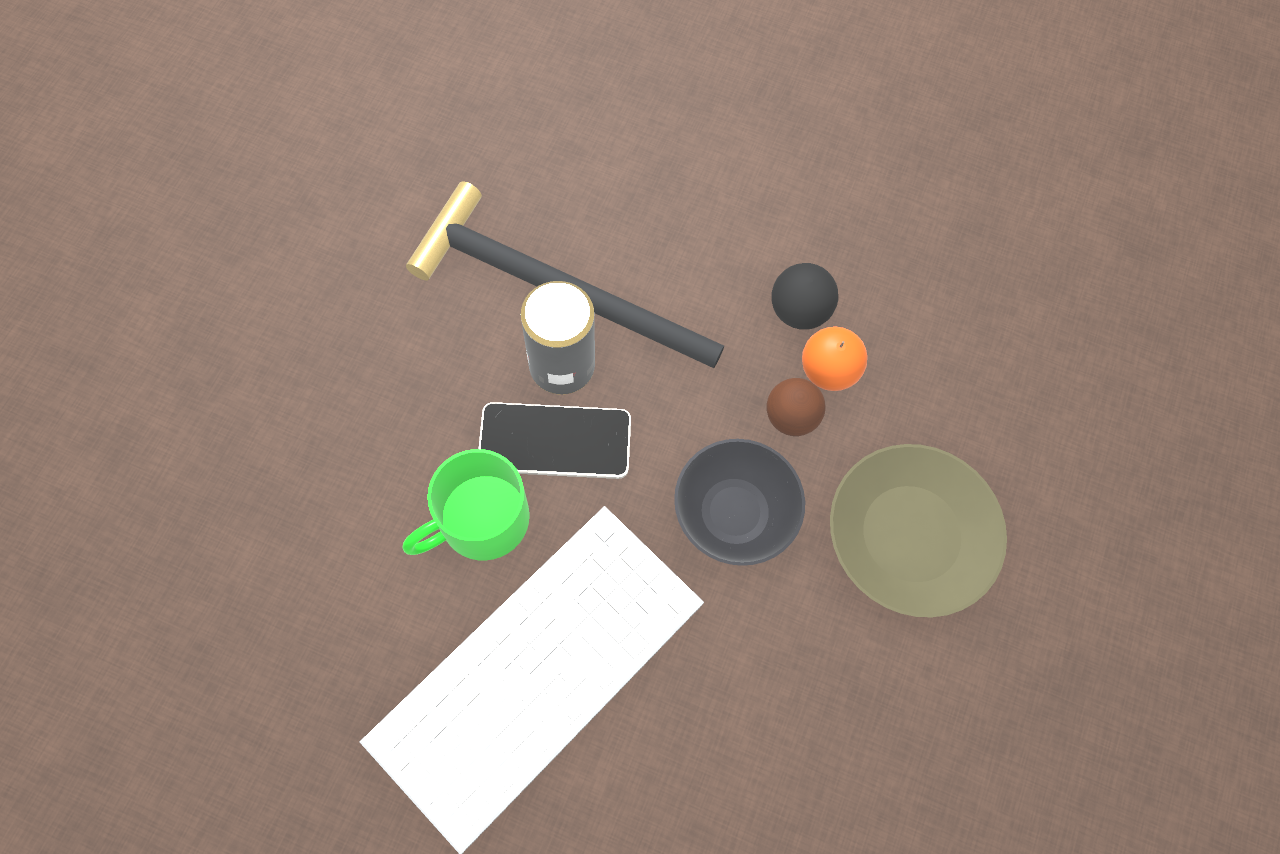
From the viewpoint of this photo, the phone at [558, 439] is 100.2 cm away.
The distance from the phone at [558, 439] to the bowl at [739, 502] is 18.5 cm.
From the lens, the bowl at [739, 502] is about 99.2 cm away.
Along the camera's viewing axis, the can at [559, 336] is 91.5 cm out.
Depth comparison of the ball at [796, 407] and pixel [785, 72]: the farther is pixel [785, 72].
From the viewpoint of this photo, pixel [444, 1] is 118.8 cm away.
